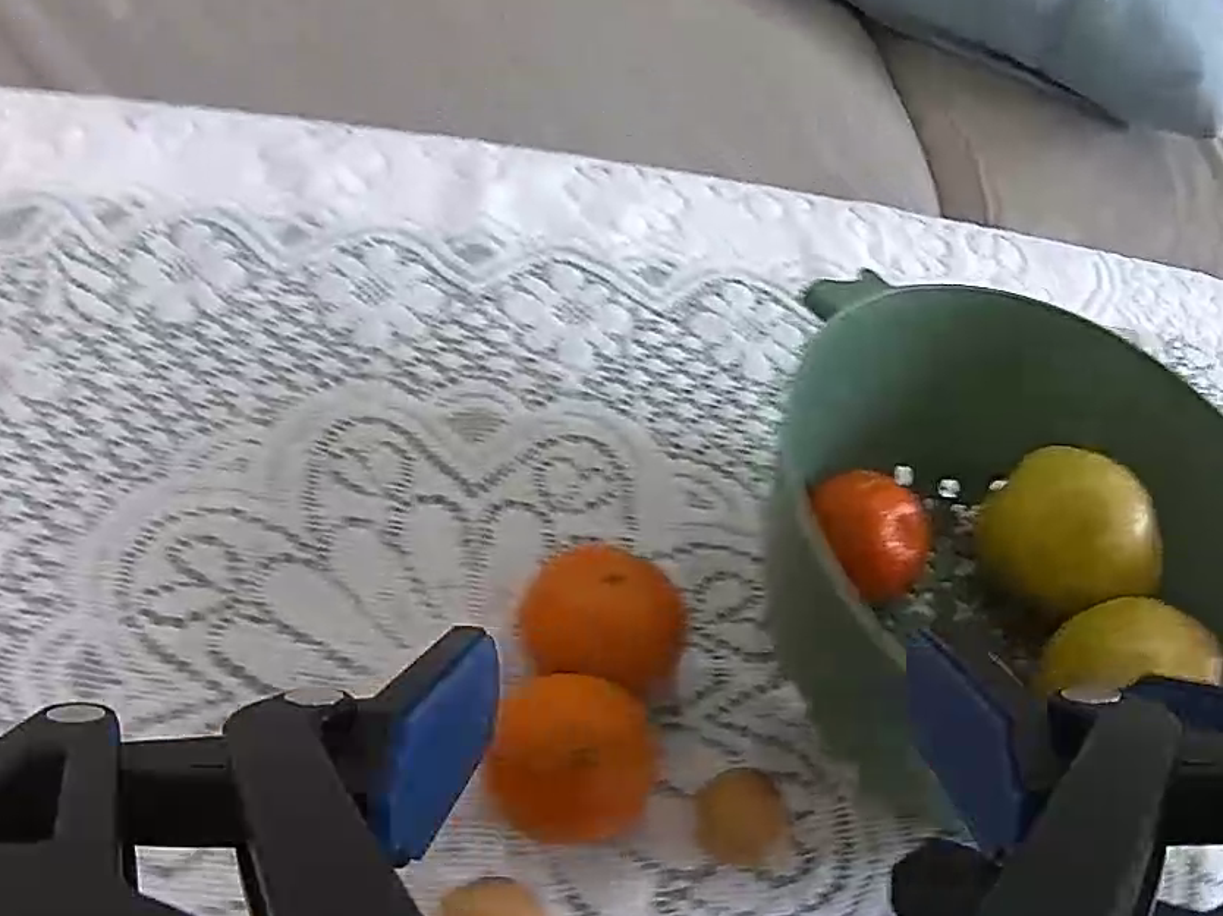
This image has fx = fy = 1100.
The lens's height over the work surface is 279 millimeters.
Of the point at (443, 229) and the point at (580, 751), the point at (580, 751) is higher.
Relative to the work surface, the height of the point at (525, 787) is 27 millimeters.
